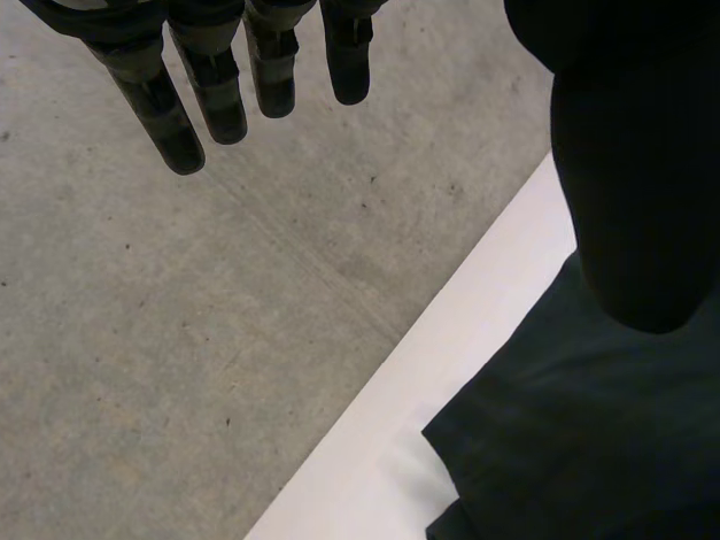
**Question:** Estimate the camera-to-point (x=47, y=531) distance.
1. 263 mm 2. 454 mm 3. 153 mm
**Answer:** 2

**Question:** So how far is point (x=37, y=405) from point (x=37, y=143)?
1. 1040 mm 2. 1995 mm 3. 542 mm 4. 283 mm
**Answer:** 4

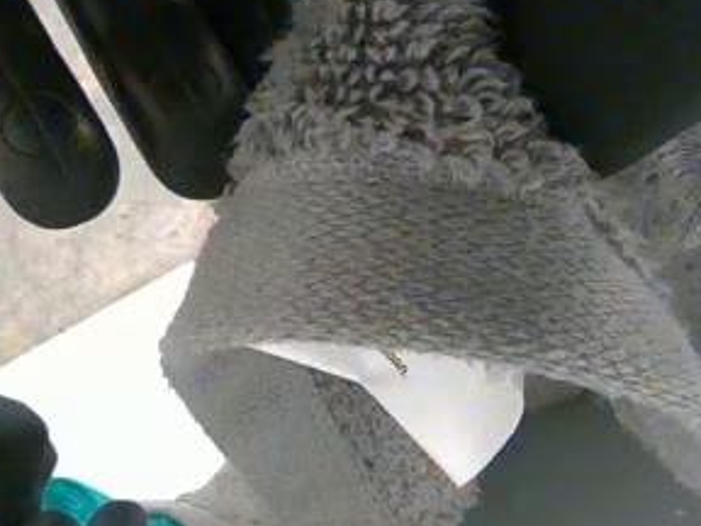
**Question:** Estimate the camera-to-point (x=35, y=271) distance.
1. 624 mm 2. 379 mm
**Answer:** 1

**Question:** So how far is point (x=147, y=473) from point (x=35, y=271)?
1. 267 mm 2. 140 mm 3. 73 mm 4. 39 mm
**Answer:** 1

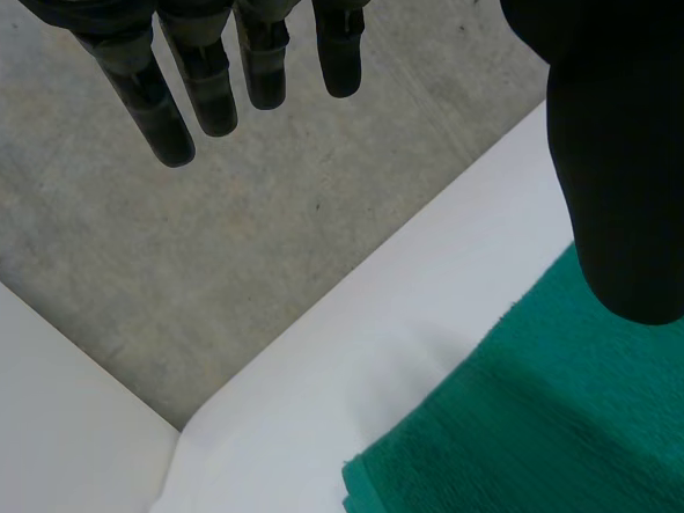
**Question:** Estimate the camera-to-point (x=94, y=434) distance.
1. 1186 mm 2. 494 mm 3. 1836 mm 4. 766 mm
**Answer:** 2

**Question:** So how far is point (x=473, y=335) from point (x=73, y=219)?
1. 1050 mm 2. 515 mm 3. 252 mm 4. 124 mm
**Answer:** 2

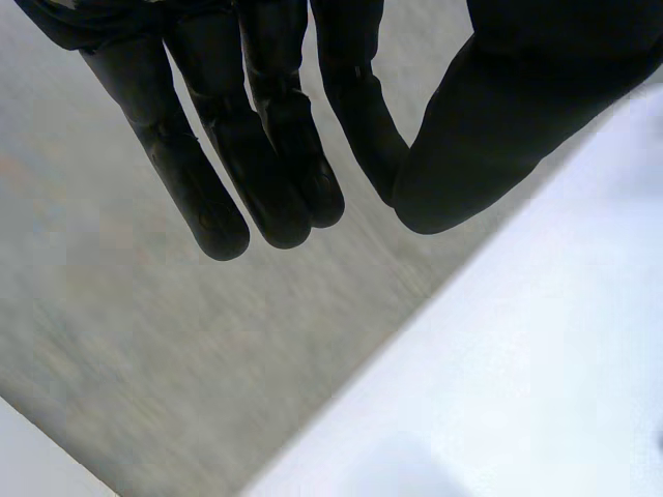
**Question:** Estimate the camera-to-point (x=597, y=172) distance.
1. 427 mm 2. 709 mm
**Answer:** 2

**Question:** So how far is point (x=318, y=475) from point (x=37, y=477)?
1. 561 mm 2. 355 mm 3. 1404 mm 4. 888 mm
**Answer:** 2

